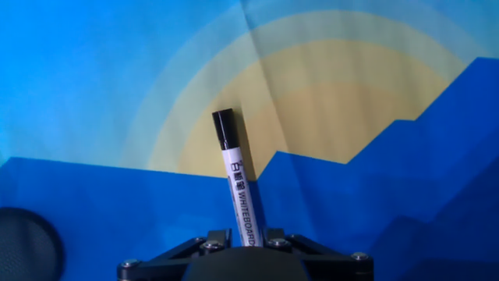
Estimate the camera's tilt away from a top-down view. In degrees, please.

5

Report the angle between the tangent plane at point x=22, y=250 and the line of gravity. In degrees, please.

72

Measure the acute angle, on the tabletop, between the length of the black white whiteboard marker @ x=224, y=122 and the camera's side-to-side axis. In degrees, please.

77

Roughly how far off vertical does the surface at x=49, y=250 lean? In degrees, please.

29

